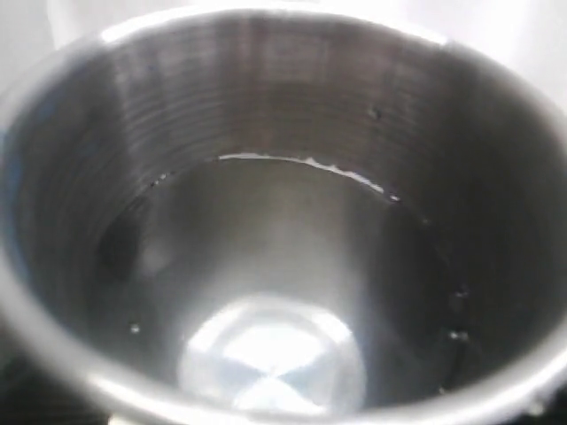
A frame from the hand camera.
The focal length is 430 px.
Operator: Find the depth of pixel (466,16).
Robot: 40.9 centimeters
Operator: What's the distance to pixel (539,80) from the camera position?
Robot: 45.4 centimeters
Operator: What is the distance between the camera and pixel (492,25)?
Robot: 41.5 centimeters
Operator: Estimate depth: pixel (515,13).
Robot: 41.2 centimeters
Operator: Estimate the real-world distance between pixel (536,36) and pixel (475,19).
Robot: 6.9 centimeters
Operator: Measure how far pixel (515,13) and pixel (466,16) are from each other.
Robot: 4.7 centimeters
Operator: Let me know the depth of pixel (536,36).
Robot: 42.6 centimeters
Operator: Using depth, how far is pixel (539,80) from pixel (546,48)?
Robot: 3.3 centimeters
